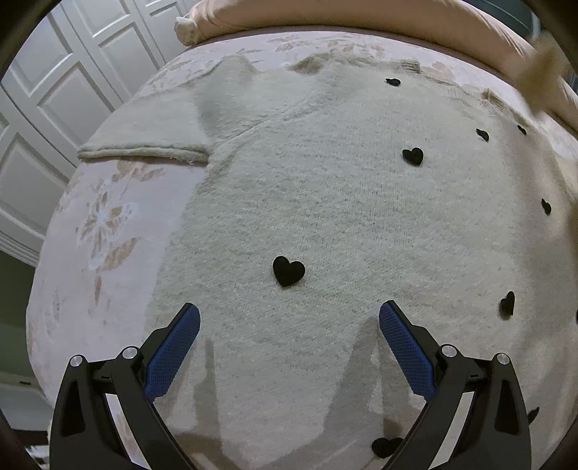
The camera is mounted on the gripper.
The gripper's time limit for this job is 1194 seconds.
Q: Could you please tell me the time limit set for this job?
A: 1194 seconds
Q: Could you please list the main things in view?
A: Grey heart-patterned cloth, patterned fabric underneath, white panelled surface, gripper fingers
Q: depth from camera for the point at column 105, row 231
In mm, please. Leave out the unit.
A: 182
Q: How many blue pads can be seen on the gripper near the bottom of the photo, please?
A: Two
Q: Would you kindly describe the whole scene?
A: A grey cloth with small black hearts is spread over a pale, faintly patterned fabric surface. A white panelled surface is visible at the left, and a blurry shape appears at the upper right. Dark gripper fingers with blue parts reach in from the bottom.
